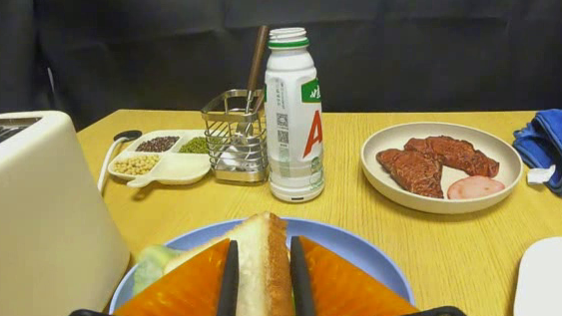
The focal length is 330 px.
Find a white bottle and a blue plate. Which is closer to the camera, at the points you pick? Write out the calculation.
White bottle: pixel (293, 115), depth ≈ 31.4 cm
Blue plate: pixel (361, 254), depth ≈ 21.8 cm
Comparison: 21.8 < 31.4
Closer: blue plate
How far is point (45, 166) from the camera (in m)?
0.16
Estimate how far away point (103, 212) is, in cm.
22.2
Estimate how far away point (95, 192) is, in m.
0.22
